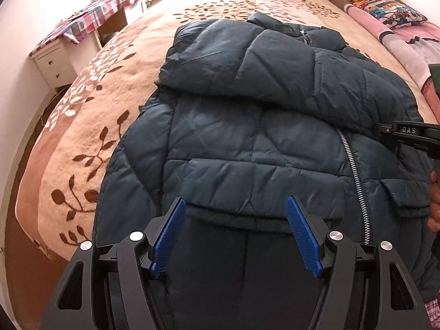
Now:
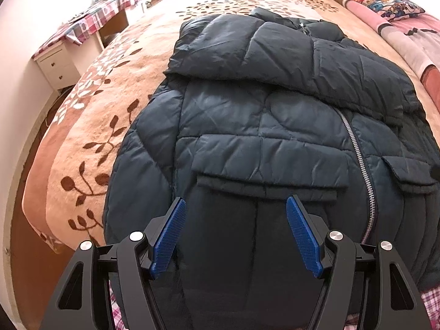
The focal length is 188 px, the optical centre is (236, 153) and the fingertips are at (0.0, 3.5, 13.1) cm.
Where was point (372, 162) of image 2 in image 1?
[370, 187]
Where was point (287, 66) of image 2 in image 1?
[285, 82]
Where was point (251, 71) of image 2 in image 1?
[244, 87]
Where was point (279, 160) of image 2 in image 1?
[272, 189]
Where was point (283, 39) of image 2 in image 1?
[282, 50]
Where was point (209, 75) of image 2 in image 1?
[199, 91]
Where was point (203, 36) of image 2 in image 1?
[196, 45]
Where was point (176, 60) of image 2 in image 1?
[166, 70]
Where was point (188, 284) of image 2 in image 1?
[177, 307]
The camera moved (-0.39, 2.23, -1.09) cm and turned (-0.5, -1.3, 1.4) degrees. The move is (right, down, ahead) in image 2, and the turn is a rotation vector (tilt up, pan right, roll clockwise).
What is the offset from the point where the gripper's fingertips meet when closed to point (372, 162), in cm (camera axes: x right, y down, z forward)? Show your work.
Same point in image 1: (370, 187)
Lens distortion: too large to triangulate
Depth by eye ≈ 17.5 cm
Right of the camera ≈ 15.7 cm
Down from the camera ≈ 1.0 cm
From the fingertips = (right, down, depth) - fingertips = (15.7, 1.0, 17.5) - (0.0, 3.5, 13.1) = (15.7, -2.5, 4.4) cm
Is that point where the fingertips would close? no
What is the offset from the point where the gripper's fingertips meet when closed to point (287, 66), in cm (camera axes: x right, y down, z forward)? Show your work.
Same point in image 1: (285, 82)
Lens distortion: too large to triangulate
Depth by eye ≈ 22.1 cm
Right of the camera ≈ 6.7 cm
Down from the camera ≈ -11.5 cm
From the fingertips = (right, down, depth) - fingertips = (6.7, -11.5, 22.1) - (0.0, 3.5, 13.1) = (6.7, -15.0, 9.0) cm
Is that point where the fingertips would close? no
